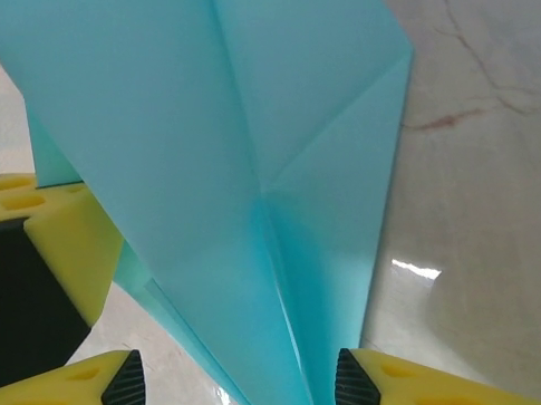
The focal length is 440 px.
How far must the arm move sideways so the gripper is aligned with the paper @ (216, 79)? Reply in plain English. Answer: Relative to the jaws, the side-to-side position of the paper @ (216, 79) is 0.6 centimetres to the left.
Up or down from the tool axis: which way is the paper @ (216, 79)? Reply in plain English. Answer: To aim directly at the paper @ (216, 79), the end effector must shift, in its own frame, up.
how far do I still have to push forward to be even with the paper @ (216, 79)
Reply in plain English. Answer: In the pointing direction, the distance still to close between the jaws and the paper @ (216, 79) is 5.1 centimetres.
